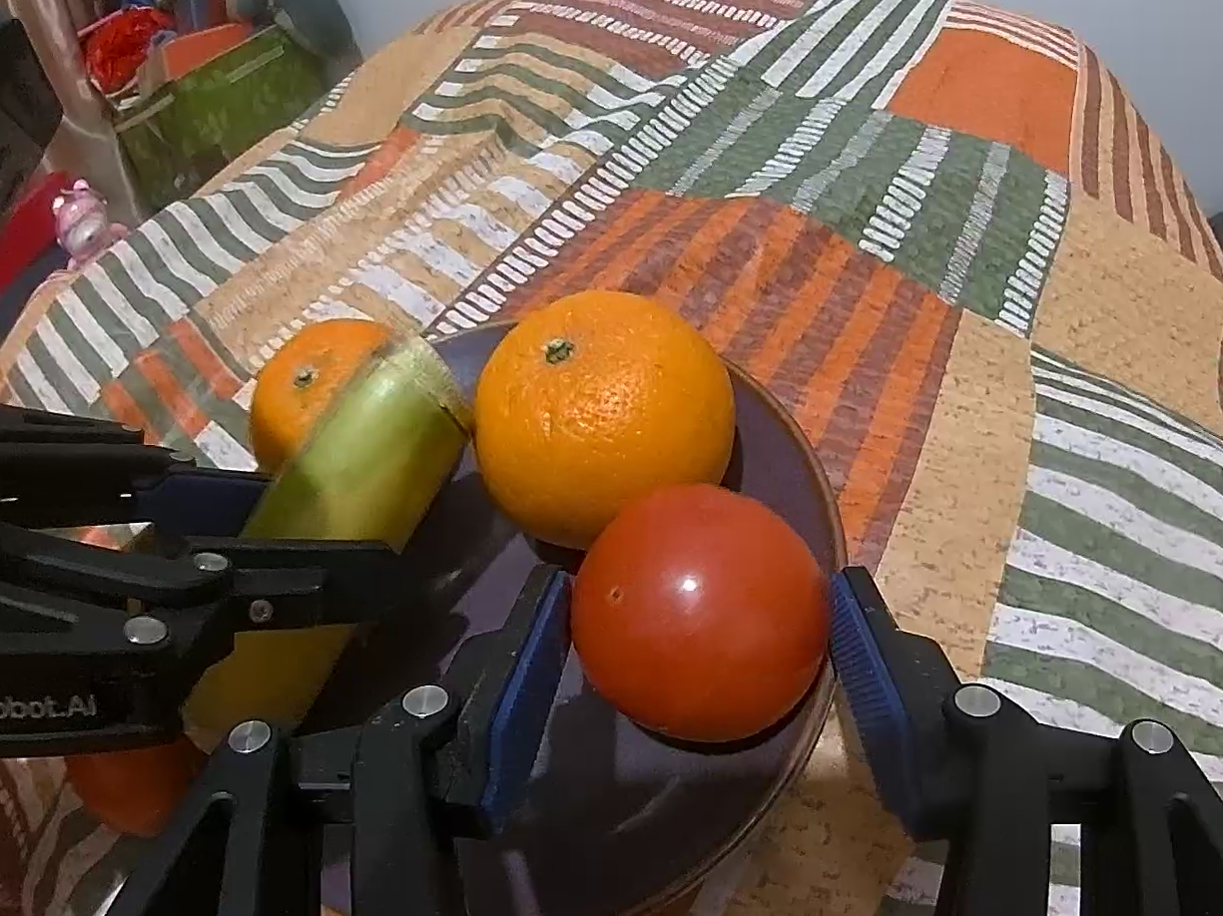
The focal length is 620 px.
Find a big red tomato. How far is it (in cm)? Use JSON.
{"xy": [700, 612], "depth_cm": 9.1}
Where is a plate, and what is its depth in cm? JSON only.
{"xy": [627, 819], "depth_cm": 10.7}
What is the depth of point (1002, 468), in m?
0.17
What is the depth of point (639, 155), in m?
0.28
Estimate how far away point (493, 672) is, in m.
0.08
